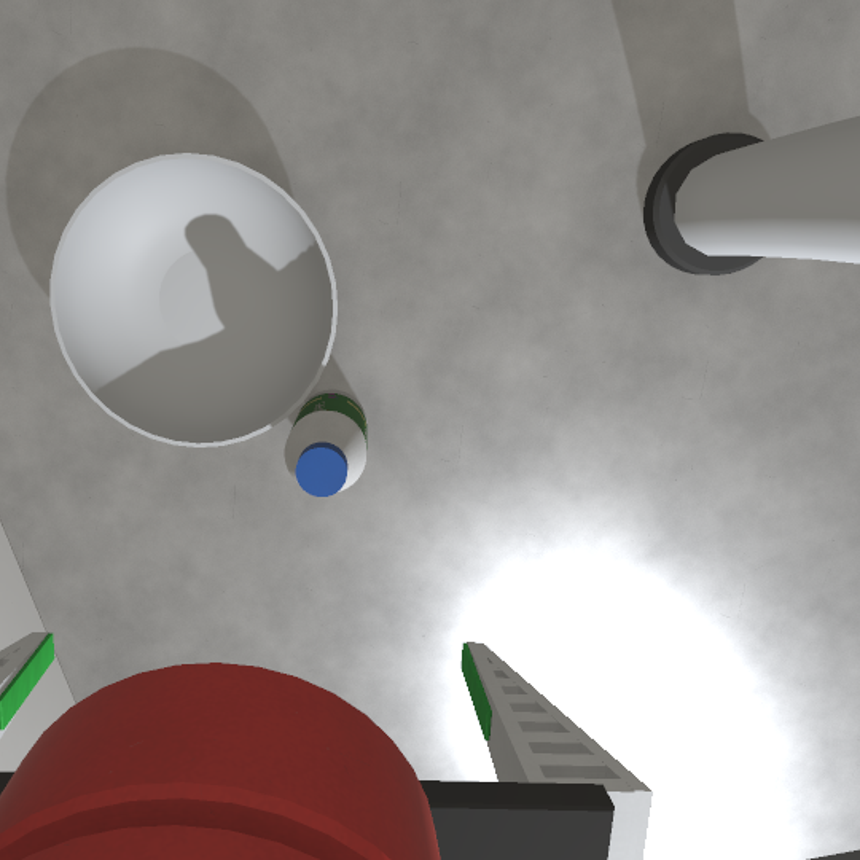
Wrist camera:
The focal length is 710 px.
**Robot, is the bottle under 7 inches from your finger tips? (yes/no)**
No.

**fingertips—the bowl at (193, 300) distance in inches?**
14.8 inches.

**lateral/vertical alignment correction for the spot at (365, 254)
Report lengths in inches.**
1.7 inches to the right; 4.0 inches up.

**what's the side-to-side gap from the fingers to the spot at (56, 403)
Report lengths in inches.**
7.5 inches to the left.

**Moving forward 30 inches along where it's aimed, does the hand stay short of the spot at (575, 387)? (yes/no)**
No.

